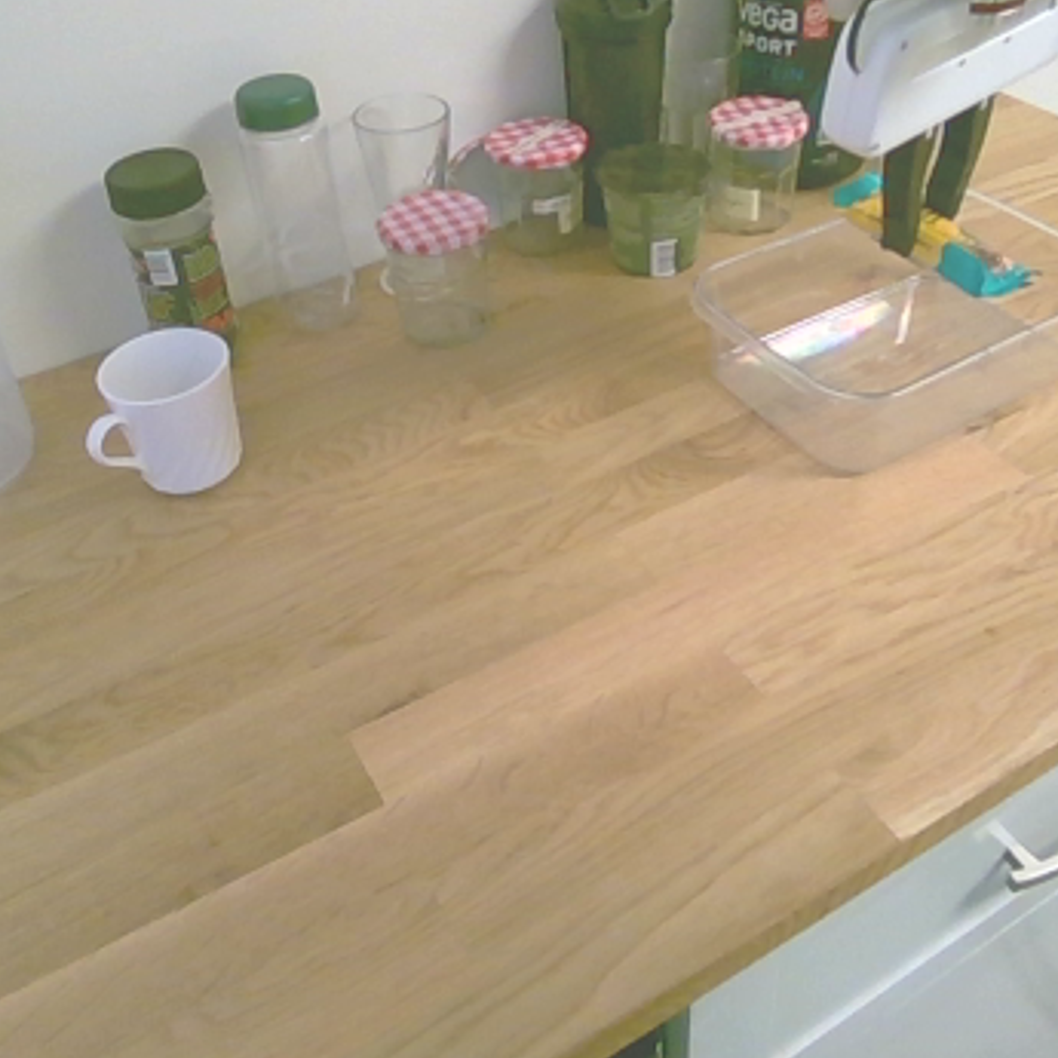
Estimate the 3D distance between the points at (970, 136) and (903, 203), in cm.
5.6
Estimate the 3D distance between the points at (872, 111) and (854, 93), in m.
0.01
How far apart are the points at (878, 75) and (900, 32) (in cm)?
2.3
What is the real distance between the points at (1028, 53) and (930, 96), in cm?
9.6
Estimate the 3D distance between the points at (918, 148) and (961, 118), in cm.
5.1
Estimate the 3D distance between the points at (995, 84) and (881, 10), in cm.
12.4
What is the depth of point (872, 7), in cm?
61.1
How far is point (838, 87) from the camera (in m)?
0.64
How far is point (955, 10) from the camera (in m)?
0.63
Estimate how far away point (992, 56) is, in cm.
68.2
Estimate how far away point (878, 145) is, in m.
0.65
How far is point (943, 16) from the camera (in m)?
0.63
